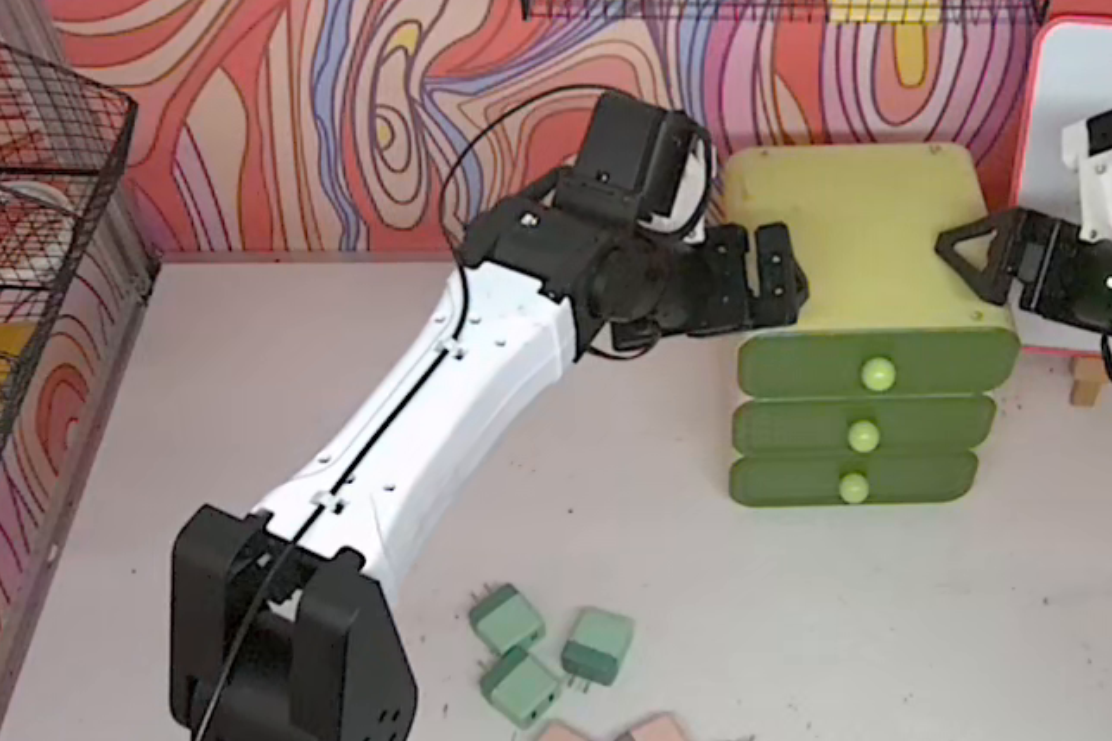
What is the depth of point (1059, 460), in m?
1.09
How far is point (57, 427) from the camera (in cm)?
112.7
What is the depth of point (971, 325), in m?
0.87
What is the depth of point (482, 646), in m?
0.96
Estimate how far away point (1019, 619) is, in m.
0.98
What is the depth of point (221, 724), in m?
0.55
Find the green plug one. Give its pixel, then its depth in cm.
(505, 617), 96.1 cm
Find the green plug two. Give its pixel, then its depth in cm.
(598, 638), 95.5 cm
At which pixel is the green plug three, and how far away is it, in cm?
(517, 683), 92.3 cm
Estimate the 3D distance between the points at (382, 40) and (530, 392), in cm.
57.3
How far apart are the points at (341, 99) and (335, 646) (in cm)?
73.8
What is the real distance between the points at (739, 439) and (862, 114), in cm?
36.3
